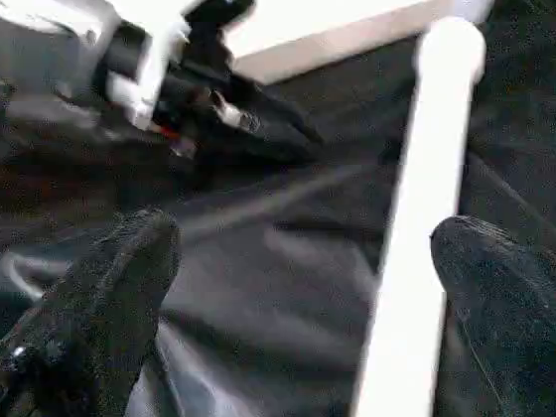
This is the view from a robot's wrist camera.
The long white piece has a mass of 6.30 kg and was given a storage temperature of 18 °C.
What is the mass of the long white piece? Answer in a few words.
6.30 kg
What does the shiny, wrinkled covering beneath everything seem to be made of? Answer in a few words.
Plastic sheeting or a similar glossy material
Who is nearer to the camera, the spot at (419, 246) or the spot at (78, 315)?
The spot at (78, 315) is nearer the lens.
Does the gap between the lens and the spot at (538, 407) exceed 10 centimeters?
No
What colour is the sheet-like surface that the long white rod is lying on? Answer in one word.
Black
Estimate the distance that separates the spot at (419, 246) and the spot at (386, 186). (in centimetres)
Looks like 5.3 centimeters.
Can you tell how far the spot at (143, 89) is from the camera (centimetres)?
The camera is 24.1 centimeters from the spot at (143, 89).
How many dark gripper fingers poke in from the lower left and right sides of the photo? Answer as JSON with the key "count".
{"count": 2}
